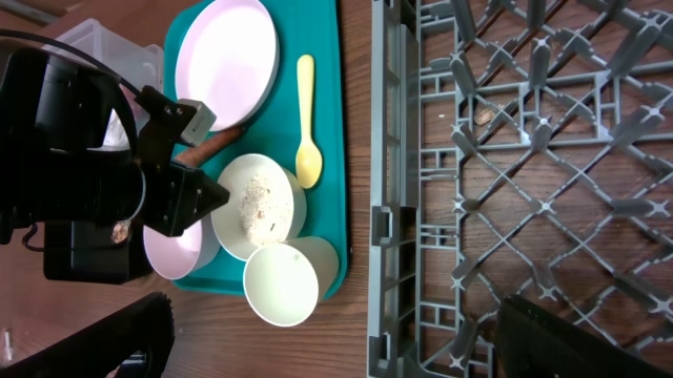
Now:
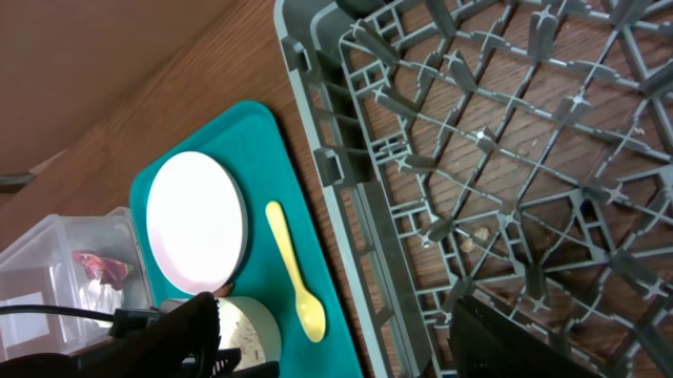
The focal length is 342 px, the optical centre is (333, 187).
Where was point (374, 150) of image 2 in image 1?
[422, 14]
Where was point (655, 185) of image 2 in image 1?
out of view
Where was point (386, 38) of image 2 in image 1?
out of view
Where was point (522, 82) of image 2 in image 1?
out of view
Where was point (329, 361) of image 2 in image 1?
[316, 211]
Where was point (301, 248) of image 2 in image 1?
[321, 102]
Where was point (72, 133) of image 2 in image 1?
out of view
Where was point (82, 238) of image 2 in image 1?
[114, 52]
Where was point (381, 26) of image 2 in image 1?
out of view
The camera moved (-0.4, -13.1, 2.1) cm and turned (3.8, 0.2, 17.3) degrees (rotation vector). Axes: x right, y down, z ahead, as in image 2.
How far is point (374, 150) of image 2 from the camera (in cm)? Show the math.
Same point in image 1: (422, 14)
Lens distortion: small
With the camera's turn undone = (422, 14) rotated by (-3.8, -0.2, -17.3) degrees = (368, 24)
Disparity in y = 24 − 150 = -126 px
Pixels from centre = 24 − 187 = -163 px
Depth = (focal length × move down − pixels from centre × move ahead) / disparity = (342 × (-13.1) − (-163) × 2.1) / (-126) = (-4480.2 − (-342.3)) / (-126) = -4137.9 / (-126) = 32.8 cm
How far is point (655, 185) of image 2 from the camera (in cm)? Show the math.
Same point in image 1: out of view, so can't triangulate
Depth ≈ 23.1 cm
